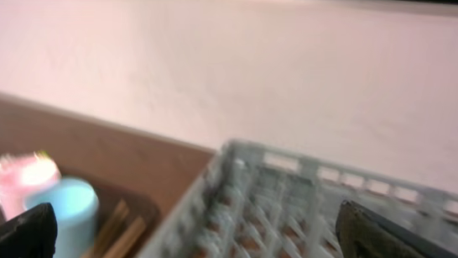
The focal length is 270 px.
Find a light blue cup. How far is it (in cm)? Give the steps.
Pixel: (71, 197)
Endpoints: (54, 186), (82, 254)
Apparent size = sqrt((82 - 54)**2 + (254 - 186)**2) = 74 px
Physical size ~ 9.3 cm
Depth = focal length * physical size / apparent size = 270 * 9.3 / 74 = 33.9 cm
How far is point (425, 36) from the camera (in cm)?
47.6
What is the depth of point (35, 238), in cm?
7.8
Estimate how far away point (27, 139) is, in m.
0.640
